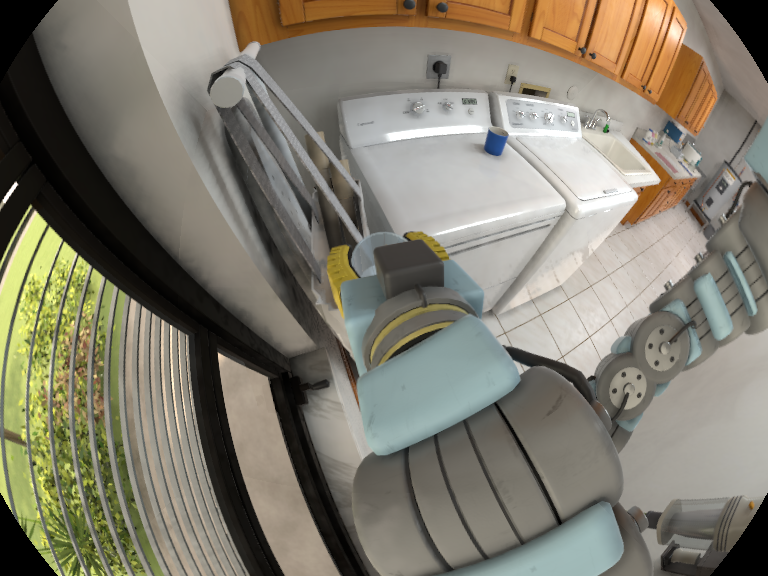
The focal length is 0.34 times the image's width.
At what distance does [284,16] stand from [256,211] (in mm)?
493

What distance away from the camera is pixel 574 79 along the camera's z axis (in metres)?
0.922

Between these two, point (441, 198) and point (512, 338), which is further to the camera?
point (512, 338)

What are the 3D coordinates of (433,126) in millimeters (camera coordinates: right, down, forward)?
(196, -640, 892)

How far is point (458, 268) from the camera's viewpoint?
163 millimetres

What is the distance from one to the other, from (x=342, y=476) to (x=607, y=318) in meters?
2.098

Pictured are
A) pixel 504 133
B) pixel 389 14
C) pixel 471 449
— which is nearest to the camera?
pixel 471 449

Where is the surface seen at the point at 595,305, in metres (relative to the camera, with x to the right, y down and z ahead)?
(1.628, 0.135, 1.557)

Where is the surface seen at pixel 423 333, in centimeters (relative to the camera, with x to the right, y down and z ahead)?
(1.7, 1.9, 11.0)

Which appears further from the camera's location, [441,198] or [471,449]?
[441,198]

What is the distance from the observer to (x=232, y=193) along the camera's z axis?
269 mm

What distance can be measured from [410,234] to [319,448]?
524mm

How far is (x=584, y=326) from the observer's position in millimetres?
1480

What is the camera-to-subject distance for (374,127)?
842 mm

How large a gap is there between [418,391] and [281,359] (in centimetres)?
55.3

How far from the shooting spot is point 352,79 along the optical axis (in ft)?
2.572

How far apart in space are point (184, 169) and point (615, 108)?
2613 millimetres

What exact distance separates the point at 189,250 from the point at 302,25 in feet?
1.974

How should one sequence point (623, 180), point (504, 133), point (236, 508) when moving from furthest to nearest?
point (623, 180)
point (504, 133)
point (236, 508)

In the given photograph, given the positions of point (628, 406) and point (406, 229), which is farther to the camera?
point (406, 229)

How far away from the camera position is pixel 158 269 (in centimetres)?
19.9

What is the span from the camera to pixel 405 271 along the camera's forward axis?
12.7 centimetres

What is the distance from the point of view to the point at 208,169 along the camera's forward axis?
0.200 metres
